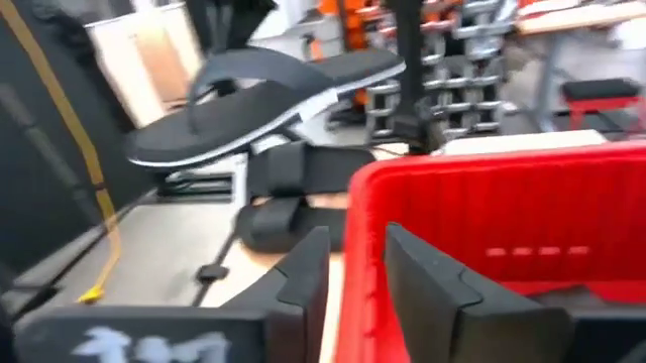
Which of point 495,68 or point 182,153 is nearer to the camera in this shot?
point 182,153

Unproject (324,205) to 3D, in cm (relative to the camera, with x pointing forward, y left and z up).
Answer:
(64.6, -0.1, -4.0)

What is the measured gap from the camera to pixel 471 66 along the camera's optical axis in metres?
2.06

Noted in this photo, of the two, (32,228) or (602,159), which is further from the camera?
(32,228)

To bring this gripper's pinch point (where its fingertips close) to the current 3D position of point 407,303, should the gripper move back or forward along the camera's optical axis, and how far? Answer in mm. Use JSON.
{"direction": "back", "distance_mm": 26}

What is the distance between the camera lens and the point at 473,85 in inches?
83.04

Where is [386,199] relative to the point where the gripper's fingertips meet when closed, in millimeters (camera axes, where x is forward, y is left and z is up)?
(283, -63, 1)

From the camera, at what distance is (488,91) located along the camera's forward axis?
7.030 ft

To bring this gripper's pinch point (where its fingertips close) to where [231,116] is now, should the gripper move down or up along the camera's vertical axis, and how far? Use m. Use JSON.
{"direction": "up", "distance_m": 0.083}

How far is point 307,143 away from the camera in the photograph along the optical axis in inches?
24.52

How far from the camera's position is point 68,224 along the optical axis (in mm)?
2093

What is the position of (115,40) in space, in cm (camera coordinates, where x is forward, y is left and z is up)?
(297.7, 191.0, 132.1)

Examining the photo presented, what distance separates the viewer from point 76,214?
2.13 meters

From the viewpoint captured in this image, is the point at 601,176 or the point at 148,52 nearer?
the point at 601,176

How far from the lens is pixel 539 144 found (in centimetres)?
70.7

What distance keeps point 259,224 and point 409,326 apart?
1.687 feet

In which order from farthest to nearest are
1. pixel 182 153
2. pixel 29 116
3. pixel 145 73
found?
pixel 145 73 > pixel 29 116 > pixel 182 153

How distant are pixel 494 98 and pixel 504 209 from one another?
6.812 ft

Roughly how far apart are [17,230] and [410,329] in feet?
8.30

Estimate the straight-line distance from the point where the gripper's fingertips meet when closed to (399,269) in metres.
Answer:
0.02

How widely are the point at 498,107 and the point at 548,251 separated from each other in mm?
2074

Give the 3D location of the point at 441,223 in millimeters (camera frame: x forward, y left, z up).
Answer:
(411, -148, -48)

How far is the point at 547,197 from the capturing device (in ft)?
1.21

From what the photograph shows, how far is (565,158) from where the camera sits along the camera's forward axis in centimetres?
34.4

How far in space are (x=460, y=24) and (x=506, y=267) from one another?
76.38 inches

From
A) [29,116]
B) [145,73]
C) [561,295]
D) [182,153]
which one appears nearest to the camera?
[182,153]

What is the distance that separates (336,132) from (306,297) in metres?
2.79
